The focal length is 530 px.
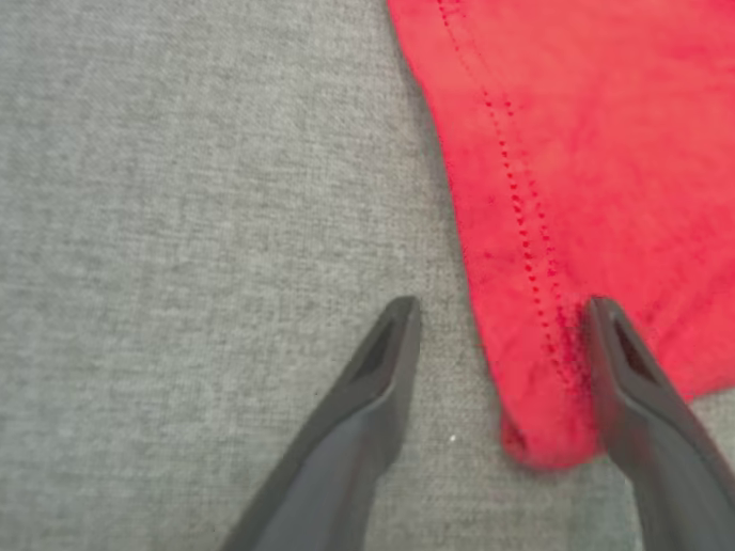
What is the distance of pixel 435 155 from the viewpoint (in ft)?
0.365

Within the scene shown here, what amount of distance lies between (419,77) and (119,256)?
68 mm

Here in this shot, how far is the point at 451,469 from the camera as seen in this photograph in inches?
3.52

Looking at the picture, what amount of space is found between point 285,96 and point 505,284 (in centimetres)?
6.0

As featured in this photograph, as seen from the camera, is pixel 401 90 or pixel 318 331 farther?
pixel 401 90

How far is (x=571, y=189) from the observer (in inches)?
4.21

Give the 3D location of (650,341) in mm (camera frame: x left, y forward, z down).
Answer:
(-56, 95, 13)

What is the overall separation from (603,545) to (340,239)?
0.244 feet

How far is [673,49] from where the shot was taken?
12.4cm

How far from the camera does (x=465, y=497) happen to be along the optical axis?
88 millimetres

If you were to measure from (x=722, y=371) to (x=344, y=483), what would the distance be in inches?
3.07

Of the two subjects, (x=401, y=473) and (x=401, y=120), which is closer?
(x=401, y=473)

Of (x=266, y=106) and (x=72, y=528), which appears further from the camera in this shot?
(x=266, y=106)

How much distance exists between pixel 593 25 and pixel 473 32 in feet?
0.110

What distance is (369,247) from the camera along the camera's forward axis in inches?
4.03

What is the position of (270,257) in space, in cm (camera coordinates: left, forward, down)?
(1.7, 10.1, -0.3)

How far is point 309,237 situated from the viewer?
0.337 ft

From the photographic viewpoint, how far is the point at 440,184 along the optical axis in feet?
0.357

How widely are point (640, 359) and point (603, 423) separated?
0.013 m

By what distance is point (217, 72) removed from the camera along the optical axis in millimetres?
116

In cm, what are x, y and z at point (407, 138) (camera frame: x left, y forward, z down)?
(-0.9, 11.2, -2.9)
